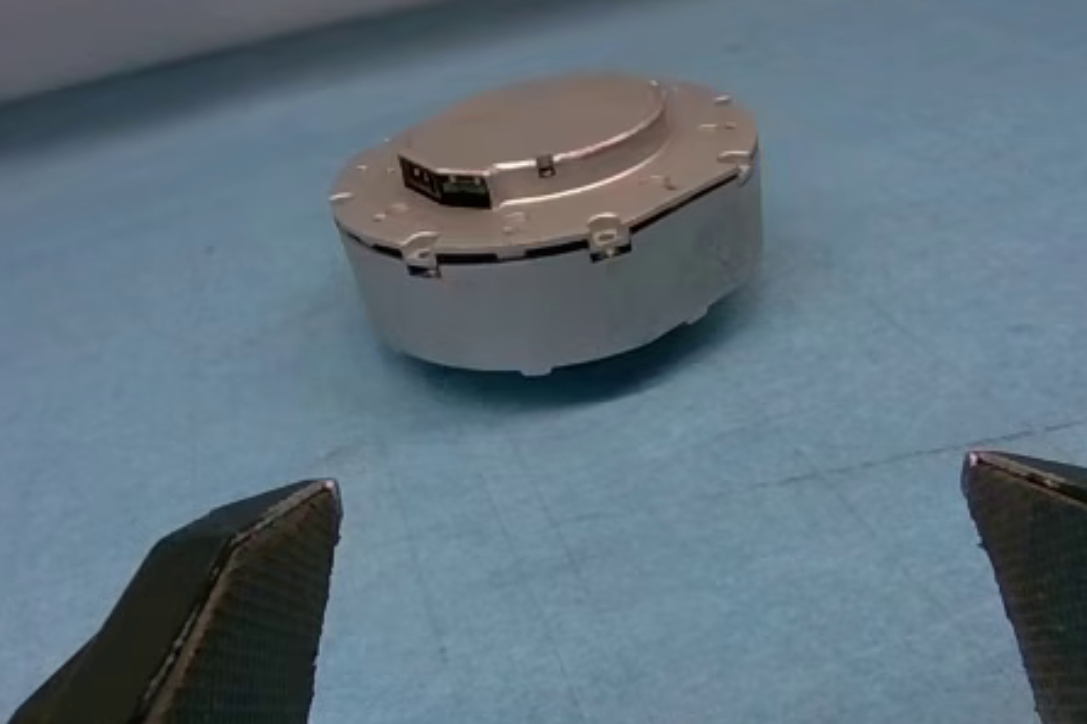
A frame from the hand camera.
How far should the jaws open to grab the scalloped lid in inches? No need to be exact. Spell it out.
Three inches.
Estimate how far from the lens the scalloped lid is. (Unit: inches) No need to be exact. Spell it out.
Eight inches.
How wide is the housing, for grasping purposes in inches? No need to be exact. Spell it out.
Three inches.
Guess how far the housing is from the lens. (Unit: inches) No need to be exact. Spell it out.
Seven inches.
